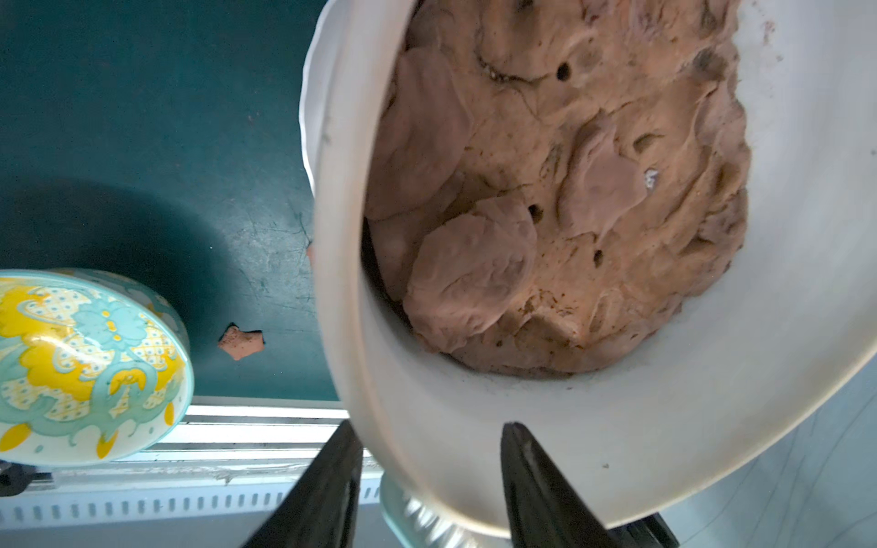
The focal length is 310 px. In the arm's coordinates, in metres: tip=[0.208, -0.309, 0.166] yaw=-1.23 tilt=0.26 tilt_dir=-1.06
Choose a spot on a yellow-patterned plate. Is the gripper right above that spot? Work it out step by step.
Yellow-patterned plate: pixel (96, 366)
Going straight down, the gripper lands at: (380, 246)
Error right in the picture ≈ -0.206 m
Error up in the picture ≈ -0.066 m
Picture right, in the arm's axes = (cos(yaw), sin(yaw)) = (cos(-1.23), sin(-1.23)) = (0.334, -0.942)
Picture up, in the arm's axes = (-sin(yaw), cos(yaw)) = (0.942, 0.334)
Move = error right · picture right + error up · picture up = -0.206 · (0.334, -0.942) + (-0.066) · (0.942, 0.334) = (-0.131, 0.172) m
Goal = tip + move = (0.208, -0.309) + (-0.131, 0.172) = (0.077, -0.137) m
Distance to move = √((-0.131)² + 0.172²) = 0.216 m
Lined up (within 0.02 m)? 0.216 ≥ 0.02, so no
